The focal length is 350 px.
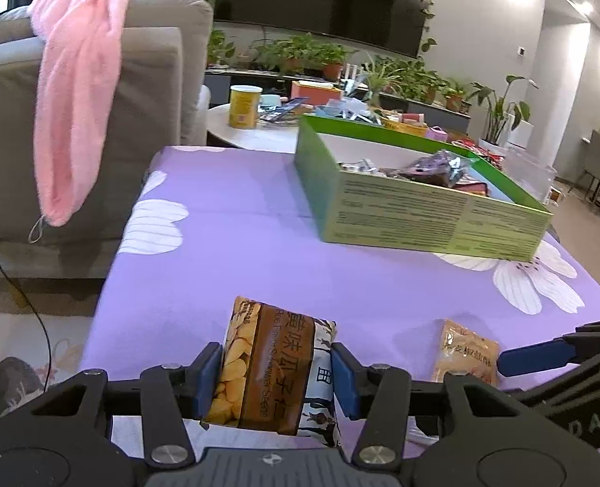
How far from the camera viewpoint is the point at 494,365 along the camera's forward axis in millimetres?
214

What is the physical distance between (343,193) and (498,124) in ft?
10.949

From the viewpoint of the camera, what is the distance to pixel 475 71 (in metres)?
2.710

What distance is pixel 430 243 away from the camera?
13.41 inches

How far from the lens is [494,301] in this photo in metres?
0.295

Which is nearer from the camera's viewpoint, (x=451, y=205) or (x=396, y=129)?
(x=451, y=205)

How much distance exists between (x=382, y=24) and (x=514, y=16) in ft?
5.114

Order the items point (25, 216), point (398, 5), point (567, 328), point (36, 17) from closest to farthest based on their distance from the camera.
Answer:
1. point (567, 328)
2. point (36, 17)
3. point (25, 216)
4. point (398, 5)

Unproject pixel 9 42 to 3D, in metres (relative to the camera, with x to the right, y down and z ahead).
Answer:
(-0.418, -0.315, 0.328)

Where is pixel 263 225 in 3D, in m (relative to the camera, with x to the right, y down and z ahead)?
(-0.033, -0.016, 0.327)

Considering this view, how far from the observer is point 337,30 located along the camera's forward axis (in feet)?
7.632

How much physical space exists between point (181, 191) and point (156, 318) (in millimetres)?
181

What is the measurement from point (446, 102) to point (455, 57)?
475 millimetres

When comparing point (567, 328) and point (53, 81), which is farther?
point (53, 81)

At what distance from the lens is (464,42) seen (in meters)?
2.542

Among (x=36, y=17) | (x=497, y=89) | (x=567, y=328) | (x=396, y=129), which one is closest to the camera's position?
(x=567, y=328)

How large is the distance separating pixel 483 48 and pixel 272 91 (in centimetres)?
206.1

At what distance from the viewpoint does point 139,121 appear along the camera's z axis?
475mm

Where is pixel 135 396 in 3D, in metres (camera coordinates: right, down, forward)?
(-0.044, 0.041, 0.082)

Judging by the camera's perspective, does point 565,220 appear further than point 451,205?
Yes

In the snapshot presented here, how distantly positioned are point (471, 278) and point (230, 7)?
2.536m

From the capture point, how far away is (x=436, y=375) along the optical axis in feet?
0.653

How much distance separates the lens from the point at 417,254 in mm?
337
